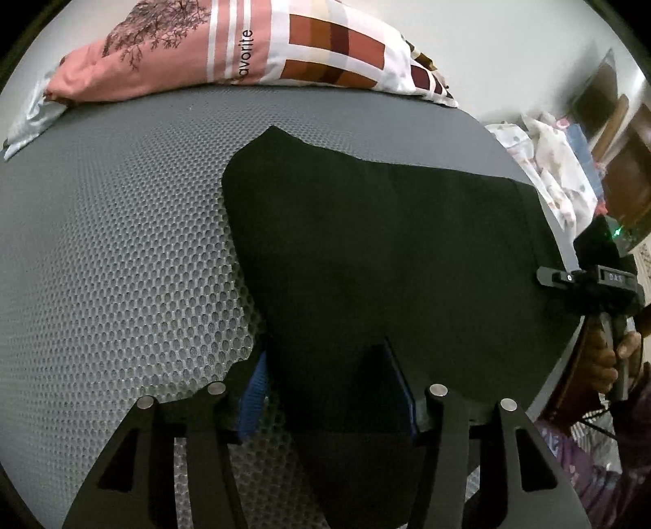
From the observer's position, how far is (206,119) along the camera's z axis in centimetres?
19.4

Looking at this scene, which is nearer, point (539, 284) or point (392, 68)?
point (539, 284)

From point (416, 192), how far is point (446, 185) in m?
0.036

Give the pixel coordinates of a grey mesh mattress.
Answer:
[121, 252]

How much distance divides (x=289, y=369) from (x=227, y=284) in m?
0.059

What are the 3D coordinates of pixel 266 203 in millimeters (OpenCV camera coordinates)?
(-36, -44, 147)

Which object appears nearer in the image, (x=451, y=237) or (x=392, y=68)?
(x=451, y=237)

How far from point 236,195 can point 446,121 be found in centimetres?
45.7

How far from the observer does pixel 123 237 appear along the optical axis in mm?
121

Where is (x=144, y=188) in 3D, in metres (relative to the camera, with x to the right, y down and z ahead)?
(-0.136, -0.065, 0.142)

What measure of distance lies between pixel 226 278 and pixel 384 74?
0.395 metres

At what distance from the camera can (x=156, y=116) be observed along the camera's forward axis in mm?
180

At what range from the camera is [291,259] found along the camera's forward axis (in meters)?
0.133

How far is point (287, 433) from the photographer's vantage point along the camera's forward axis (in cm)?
10.5

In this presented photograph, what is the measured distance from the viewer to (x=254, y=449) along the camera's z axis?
0.097 m

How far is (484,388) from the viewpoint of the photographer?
12.5cm

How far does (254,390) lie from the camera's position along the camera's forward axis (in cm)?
8.6
